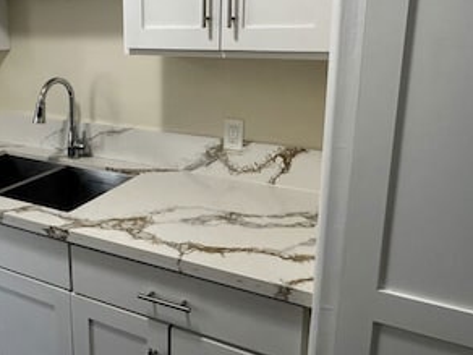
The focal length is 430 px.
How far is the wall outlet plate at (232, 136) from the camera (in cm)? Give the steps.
Edge pixels: (234, 118), (233, 150)
Actual size ≈ 12.0 cm
Size in the image = √((234 - 233)² + (150 - 118)²) = 32 px
Depth = focal length × actual size / size in the image = 430 × 12.0 / 32 = 161.2 cm
